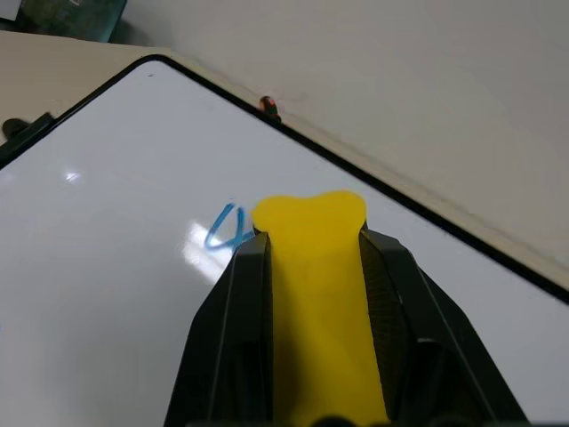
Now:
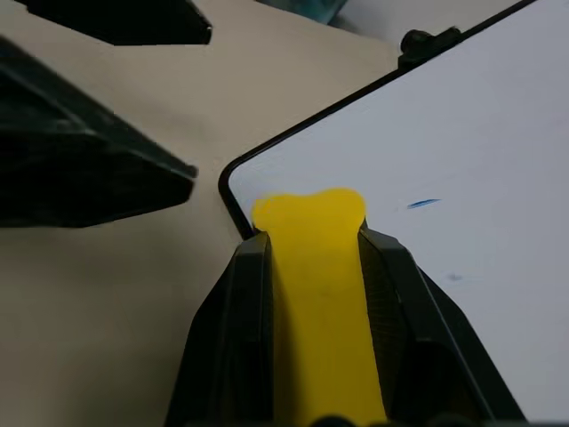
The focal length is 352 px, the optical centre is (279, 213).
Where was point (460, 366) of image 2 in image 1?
on the gripper
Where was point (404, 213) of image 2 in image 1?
out of view
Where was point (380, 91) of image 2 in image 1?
out of view
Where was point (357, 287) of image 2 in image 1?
moved
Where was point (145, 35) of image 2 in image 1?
out of view
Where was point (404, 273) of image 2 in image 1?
on the gripper
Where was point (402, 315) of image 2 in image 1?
on the gripper
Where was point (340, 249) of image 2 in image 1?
moved
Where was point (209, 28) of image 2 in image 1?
out of view
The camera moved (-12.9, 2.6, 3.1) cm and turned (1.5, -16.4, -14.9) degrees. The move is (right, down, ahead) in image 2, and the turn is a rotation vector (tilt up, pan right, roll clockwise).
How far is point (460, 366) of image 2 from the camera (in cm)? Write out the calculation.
Match in image 1: it moves with the camera, so can't triangulate
Depth ~ 5.8 cm
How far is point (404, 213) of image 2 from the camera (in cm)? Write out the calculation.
Match in image 1: out of view, so can't triangulate
Depth ~ 12.2 cm
